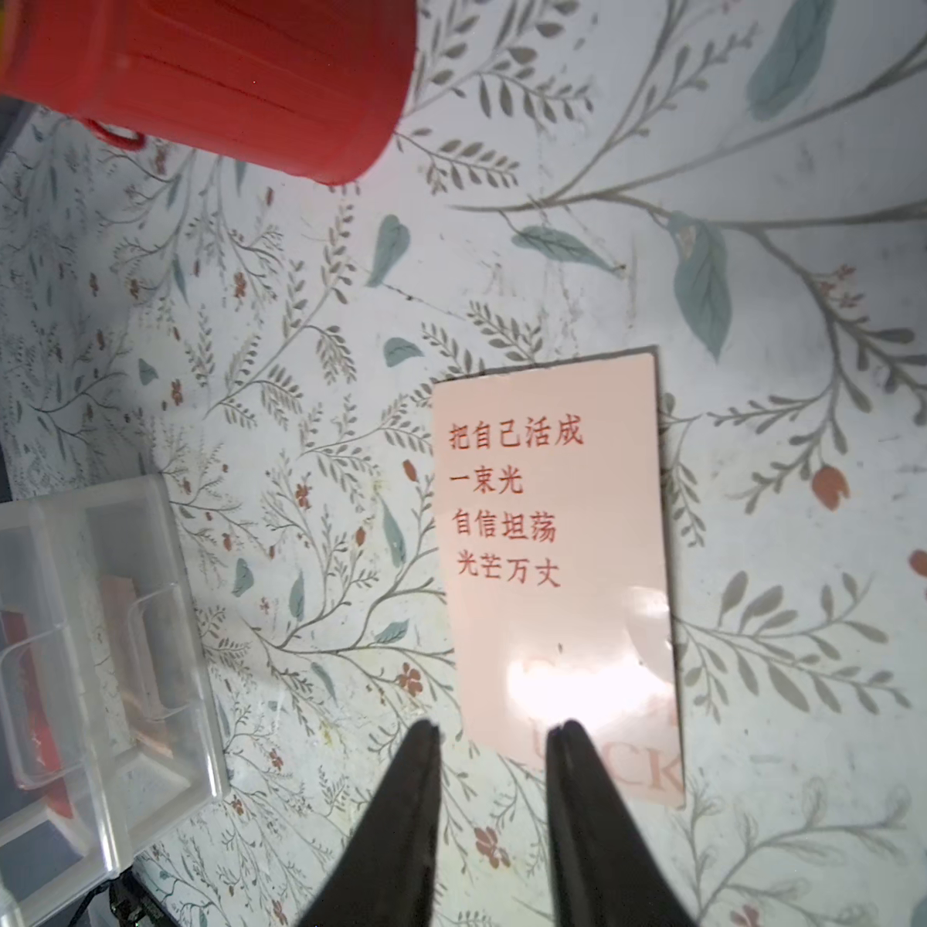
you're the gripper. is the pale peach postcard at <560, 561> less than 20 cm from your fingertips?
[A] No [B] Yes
B
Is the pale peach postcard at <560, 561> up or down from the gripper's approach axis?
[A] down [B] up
A
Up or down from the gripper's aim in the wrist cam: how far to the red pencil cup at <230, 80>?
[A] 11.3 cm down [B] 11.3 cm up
B
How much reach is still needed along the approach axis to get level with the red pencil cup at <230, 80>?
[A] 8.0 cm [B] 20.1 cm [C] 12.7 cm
C
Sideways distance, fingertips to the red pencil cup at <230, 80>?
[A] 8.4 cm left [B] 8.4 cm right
A
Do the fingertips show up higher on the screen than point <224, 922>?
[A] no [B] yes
B
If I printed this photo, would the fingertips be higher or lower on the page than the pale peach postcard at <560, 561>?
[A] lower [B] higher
A
